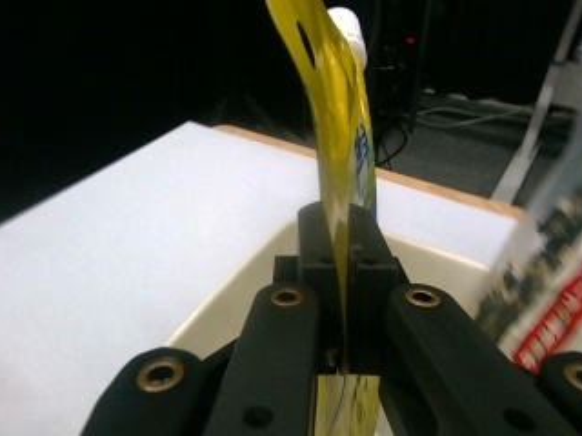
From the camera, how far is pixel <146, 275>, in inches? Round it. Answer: About 13 in
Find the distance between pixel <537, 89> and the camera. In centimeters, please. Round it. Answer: About 179 cm
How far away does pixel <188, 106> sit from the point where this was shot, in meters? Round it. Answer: About 1.42 m
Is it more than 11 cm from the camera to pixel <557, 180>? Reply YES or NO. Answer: YES
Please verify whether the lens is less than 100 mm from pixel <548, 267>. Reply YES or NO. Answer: NO
